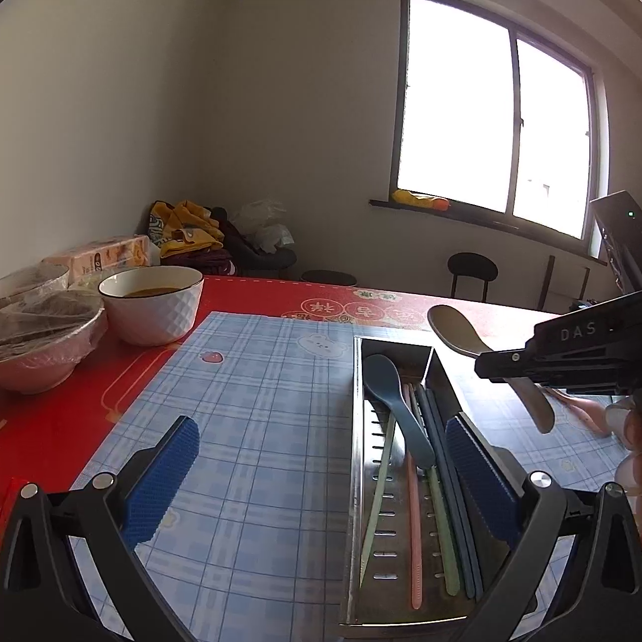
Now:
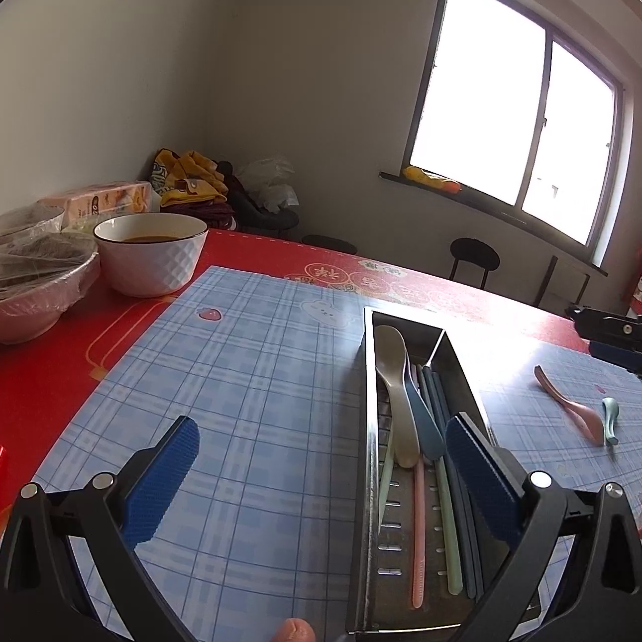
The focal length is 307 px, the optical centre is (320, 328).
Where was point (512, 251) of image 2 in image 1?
[509, 258]
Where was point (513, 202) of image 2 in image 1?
[503, 209]
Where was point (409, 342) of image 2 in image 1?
[402, 364]
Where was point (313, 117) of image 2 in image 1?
[298, 154]
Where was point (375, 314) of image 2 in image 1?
[365, 341]
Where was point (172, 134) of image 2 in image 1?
[164, 185]
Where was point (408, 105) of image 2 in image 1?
[387, 129]
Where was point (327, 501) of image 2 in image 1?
[324, 515]
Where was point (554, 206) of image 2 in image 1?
[546, 205]
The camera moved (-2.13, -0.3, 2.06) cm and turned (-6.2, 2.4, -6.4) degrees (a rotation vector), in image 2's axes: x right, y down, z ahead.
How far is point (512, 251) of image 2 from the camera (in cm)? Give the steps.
Match in image 1: (509, 258)
Lens distortion: too large to triangulate
Depth: about 126.8 cm
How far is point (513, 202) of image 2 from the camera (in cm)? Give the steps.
Match in image 1: (503, 209)
Lens distortion: too large to triangulate
Depth: about 127.9 cm
